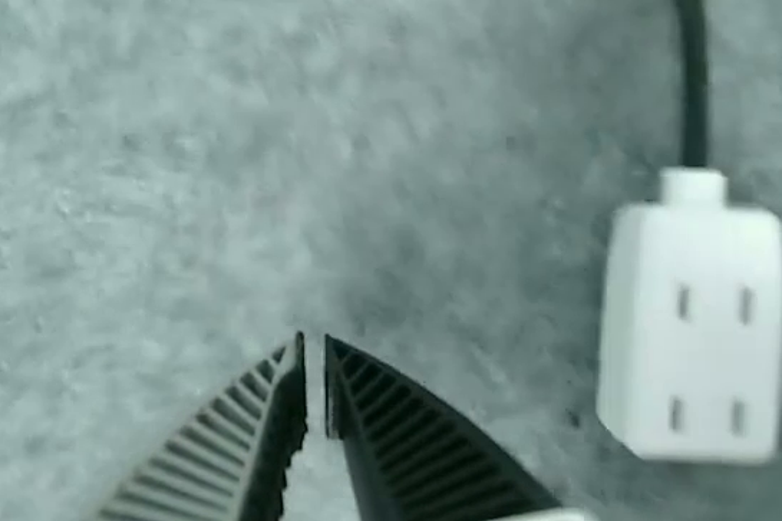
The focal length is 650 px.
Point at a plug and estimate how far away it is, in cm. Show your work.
Location: (695, 317)
Edges: (686, 460), (703, 169)
Size in the image = sqrt((703 - 686)**2 + (460 - 169)**2) = 291 px
True size ~ 5.7 cm
Distance = focal length * true size / size in the image = 650 * 5.7 / 291 = 12.7 cm
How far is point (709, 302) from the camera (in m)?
0.124
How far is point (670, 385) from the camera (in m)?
0.125
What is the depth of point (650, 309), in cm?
12.4
